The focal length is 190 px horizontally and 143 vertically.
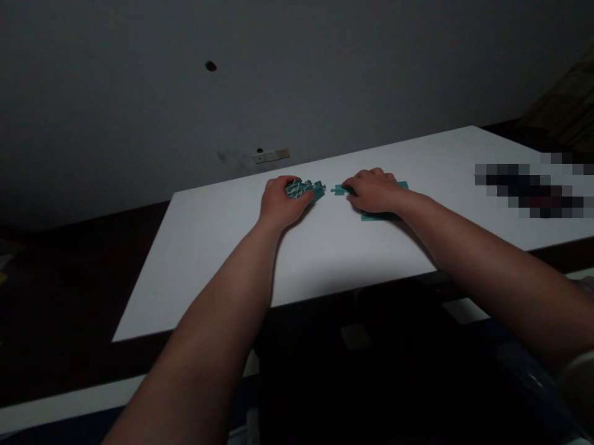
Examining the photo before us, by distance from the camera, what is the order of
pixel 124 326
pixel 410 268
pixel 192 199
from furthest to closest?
pixel 192 199, pixel 124 326, pixel 410 268

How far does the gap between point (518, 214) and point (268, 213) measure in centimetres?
45.1

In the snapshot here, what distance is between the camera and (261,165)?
4.239 ft

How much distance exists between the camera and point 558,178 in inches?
10.87

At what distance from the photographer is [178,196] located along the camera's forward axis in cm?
56.6

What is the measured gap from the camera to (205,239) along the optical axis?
0.439m

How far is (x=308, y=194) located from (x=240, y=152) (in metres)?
1.044

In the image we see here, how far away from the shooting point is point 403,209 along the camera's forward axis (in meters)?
0.275

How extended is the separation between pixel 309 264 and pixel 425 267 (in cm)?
18.1

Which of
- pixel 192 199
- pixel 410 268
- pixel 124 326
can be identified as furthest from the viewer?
pixel 192 199

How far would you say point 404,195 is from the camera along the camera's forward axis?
27.6 cm

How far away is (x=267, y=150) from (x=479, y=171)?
1.139 m

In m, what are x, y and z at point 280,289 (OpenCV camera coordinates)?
(-0.025, 0.140, 0.308)

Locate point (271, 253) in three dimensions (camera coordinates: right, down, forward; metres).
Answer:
(-0.041, 0.069, 0.325)

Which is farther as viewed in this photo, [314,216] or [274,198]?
[314,216]

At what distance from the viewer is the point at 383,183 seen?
0.304 m

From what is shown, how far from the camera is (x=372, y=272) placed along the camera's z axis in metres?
0.288

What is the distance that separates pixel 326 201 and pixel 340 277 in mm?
209

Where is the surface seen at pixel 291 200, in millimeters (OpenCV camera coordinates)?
(-9, -54, 354)

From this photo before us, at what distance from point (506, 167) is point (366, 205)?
11.15 inches

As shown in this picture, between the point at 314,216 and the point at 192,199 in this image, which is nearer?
the point at 314,216

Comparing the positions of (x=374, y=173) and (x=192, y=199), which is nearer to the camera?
(x=374, y=173)

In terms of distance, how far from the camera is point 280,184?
0.365 meters
